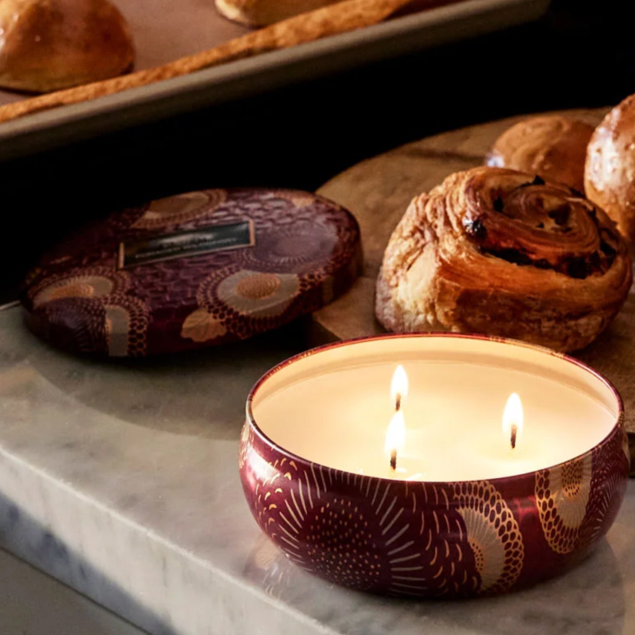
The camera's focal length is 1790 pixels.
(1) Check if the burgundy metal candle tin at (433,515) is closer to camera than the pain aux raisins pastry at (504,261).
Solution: Yes.
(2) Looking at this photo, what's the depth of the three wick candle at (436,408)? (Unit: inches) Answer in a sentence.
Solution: Looking through the camera, the three wick candle at (436,408) is about 23.1 in away.
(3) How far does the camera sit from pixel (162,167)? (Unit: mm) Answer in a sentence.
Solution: The range from the camera to pixel (162,167) is 848 mm.
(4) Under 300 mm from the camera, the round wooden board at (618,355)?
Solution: No.
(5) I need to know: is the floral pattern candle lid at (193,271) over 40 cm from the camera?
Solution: Yes.
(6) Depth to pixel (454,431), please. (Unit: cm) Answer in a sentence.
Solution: The distance from the camera to pixel (454,431) is 57.6 cm.
